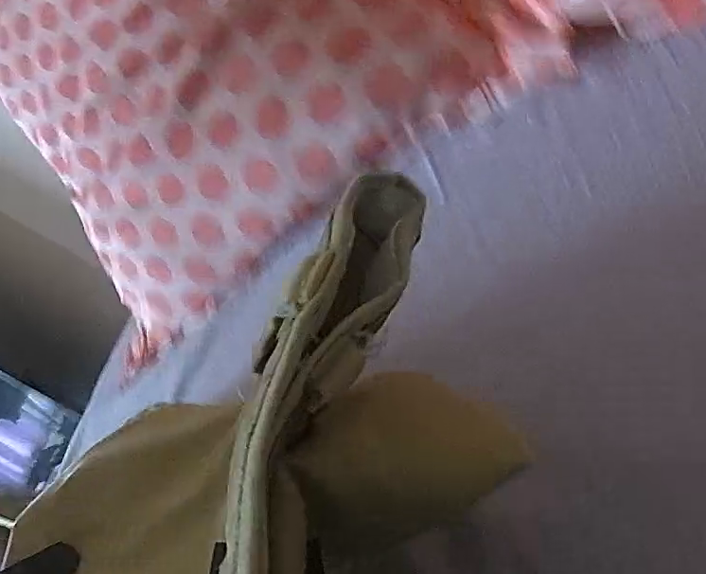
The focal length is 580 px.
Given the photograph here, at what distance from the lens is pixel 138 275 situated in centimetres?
50.6

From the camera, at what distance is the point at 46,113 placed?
50.1 cm

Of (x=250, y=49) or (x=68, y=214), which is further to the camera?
(x=68, y=214)

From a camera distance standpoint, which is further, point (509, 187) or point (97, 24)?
point (97, 24)

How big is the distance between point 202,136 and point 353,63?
130 millimetres

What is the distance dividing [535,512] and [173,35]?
1.337 ft

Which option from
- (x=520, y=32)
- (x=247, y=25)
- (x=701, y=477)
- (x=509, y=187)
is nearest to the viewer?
(x=701, y=477)

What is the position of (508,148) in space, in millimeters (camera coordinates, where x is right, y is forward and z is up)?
(79, 281, 71)

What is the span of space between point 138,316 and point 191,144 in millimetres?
209

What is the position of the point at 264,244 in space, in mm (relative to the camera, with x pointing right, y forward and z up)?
(-65, 435, 32)

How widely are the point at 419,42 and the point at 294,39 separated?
0.286ft

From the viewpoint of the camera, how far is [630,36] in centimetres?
25.4

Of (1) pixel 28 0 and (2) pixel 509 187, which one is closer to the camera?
(2) pixel 509 187

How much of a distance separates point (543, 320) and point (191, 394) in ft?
0.963

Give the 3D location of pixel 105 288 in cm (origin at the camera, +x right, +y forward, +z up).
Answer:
(-41.0, 91.6, 0.8)

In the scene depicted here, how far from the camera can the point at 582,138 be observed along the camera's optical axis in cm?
24.2

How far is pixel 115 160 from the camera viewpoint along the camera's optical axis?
1.538 ft

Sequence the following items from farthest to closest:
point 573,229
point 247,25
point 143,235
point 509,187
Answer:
point 143,235 > point 247,25 > point 509,187 > point 573,229

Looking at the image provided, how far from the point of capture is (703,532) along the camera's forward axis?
11.4cm

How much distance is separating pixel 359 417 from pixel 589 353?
8.6 centimetres

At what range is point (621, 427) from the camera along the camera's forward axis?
15.1cm

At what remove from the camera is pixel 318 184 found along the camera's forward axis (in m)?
0.392

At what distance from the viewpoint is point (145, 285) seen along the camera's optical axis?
507 millimetres
